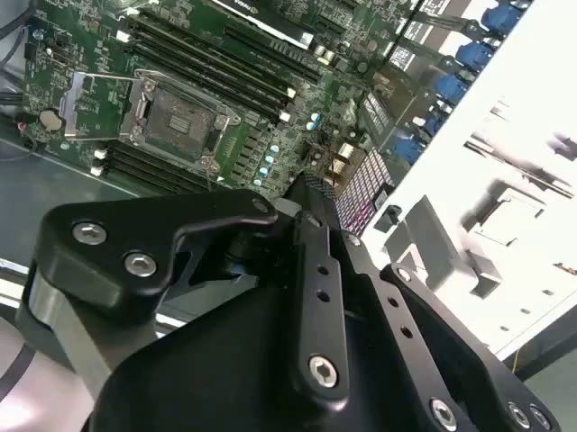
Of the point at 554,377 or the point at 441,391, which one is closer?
the point at 441,391

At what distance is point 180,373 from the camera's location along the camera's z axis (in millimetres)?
60

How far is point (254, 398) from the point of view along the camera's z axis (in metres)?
0.063

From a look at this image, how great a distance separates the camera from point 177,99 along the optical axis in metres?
0.329

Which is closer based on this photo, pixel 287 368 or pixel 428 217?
pixel 287 368

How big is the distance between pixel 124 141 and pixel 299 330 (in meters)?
0.342

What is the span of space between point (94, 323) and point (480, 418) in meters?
0.088

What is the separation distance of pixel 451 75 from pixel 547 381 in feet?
7.084

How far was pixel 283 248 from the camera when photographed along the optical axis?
113 millimetres

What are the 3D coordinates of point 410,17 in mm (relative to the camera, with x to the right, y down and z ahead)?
(101, -160, 288)

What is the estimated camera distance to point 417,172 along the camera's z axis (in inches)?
7.74

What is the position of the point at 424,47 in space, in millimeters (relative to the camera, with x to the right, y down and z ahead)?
(93, -113, 240)

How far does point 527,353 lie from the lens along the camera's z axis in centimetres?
175.2

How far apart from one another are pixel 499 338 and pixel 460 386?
1.692 feet

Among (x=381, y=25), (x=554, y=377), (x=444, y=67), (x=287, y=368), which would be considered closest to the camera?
(x=287, y=368)

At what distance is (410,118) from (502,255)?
0.297m

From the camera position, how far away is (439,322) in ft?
0.339

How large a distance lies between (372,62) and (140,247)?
0.288m

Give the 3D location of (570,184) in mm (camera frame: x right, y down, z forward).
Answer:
(299, -31, 372)

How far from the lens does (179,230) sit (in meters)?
0.087

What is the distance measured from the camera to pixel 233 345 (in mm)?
71

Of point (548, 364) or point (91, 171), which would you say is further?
point (548, 364)

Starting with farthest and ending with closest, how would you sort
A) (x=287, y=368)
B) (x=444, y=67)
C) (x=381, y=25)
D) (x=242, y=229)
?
(x=381, y=25)
(x=444, y=67)
(x=242, y=229)
(x=287, y=368)
